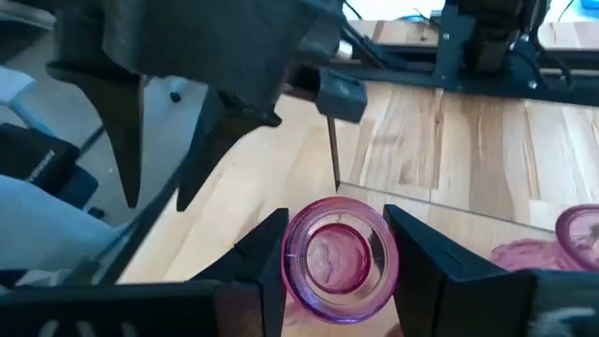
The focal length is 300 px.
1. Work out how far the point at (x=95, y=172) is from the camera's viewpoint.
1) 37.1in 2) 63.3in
2)
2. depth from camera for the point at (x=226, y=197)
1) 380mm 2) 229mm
1)
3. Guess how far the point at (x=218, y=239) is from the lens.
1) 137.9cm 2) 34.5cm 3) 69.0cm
2)
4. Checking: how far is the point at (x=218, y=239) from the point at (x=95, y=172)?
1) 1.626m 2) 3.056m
1)
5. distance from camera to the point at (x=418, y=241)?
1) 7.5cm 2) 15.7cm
1)
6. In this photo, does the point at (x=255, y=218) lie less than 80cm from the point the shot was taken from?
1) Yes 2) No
1)
